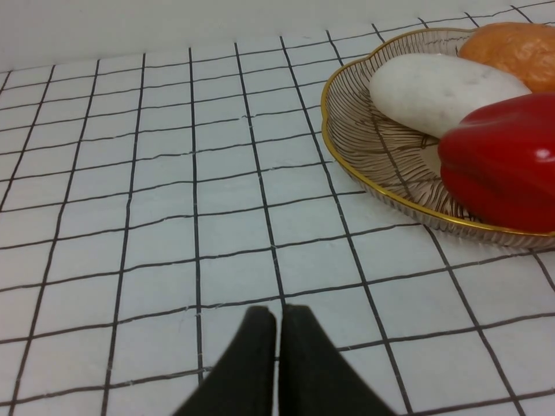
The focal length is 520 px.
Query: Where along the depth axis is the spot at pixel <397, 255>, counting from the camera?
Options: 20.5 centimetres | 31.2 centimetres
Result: 31.2 centimetres
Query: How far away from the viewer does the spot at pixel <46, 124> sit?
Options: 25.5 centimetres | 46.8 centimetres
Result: 46.8 centimetres
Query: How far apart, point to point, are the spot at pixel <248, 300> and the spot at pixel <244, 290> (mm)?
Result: 8 millimetres
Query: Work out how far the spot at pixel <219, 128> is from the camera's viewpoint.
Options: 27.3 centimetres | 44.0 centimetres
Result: 44.0 centimetres
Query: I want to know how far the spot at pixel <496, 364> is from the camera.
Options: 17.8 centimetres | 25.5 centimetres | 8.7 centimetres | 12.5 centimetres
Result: 25.5 centimetres
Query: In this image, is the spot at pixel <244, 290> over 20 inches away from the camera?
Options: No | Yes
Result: No
